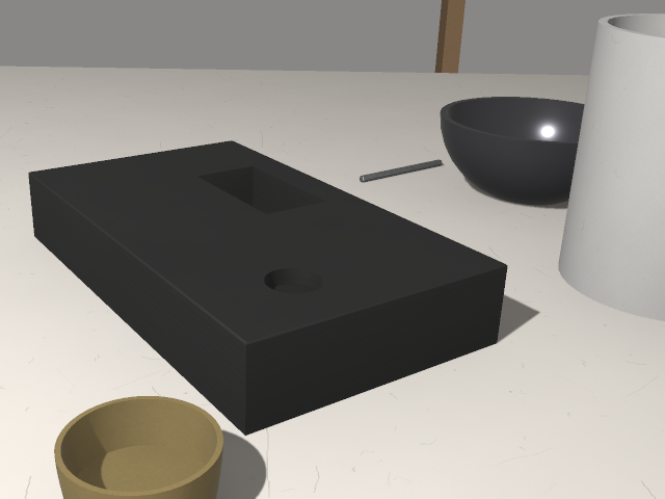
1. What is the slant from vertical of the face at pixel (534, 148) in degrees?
~6°
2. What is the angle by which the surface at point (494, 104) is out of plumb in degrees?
~7°
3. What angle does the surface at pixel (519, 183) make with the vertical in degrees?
~35°
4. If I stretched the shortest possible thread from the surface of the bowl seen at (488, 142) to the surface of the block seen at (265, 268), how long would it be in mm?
~86 mm
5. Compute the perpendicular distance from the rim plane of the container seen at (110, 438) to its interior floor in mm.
~13 mm
